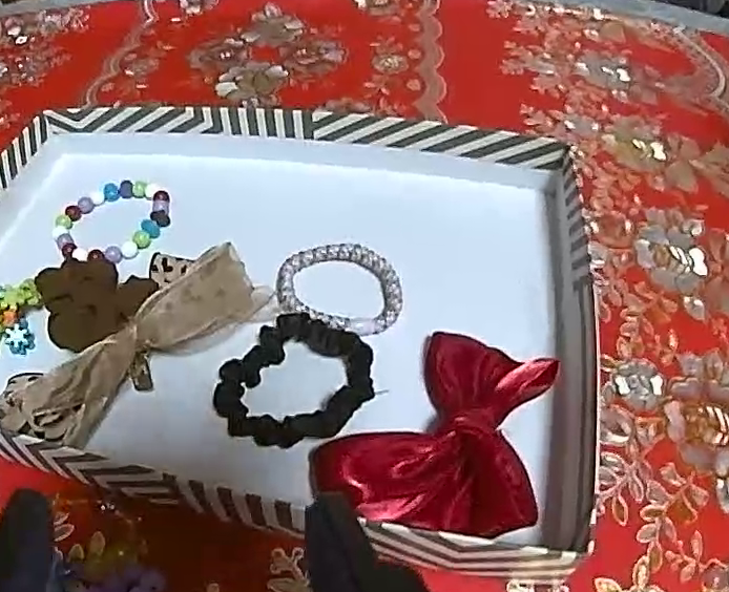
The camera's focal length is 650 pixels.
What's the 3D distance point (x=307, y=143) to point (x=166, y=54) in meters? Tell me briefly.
Point (x=307, y=143) and point (x=166, y=54) are 0.214 m apart.
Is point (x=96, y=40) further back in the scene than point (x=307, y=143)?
Yes.
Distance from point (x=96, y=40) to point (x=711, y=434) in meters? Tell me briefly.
Measured in 3D, the distance from point (x=711, y=434) to point (x=96, y=40) is 0.564 m.
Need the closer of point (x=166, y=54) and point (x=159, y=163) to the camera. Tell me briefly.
The nearer to the camera, of point (x=166, y=54) and point (x=159, y=163), is point (x=159, y=163).
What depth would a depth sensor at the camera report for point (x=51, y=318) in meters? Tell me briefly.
The range from the camera to point (x=51, y=318) is 0.280 m.
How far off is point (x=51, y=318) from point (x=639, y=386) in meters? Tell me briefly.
The vector from point (x=639, y=386) to point (x=51, y=318) has a length of 0.278 m.
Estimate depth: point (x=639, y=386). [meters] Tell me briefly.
The z-distance from the camera to point (x=639, y=386) is 0.276 m.
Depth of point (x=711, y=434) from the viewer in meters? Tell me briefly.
Point (x=711, y=434) has a depth from the camera of 0.259 m.
